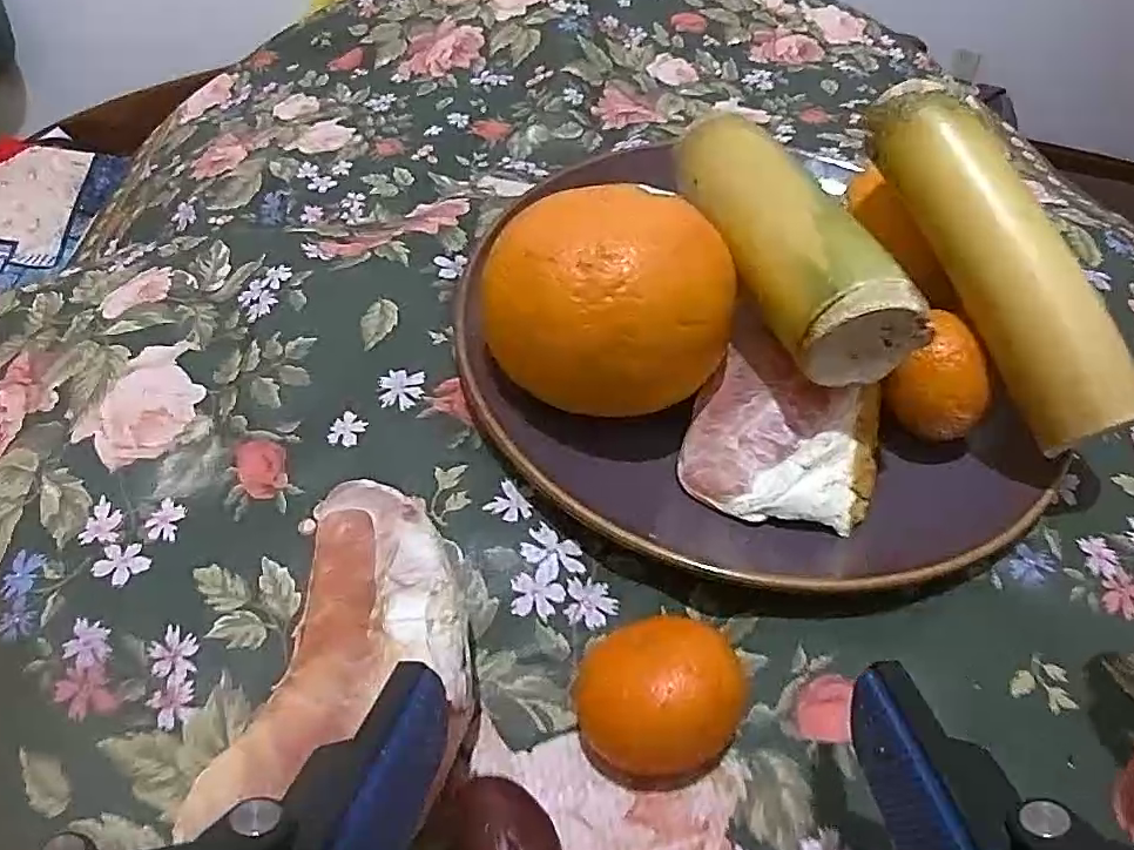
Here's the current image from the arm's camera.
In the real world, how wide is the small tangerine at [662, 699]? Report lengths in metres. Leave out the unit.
0.03
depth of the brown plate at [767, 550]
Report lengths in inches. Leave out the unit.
7
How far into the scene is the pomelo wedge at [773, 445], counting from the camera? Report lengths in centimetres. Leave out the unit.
18
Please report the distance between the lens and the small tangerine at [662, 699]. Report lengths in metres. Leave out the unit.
0.12
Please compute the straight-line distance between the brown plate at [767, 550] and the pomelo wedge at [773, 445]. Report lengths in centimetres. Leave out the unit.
3
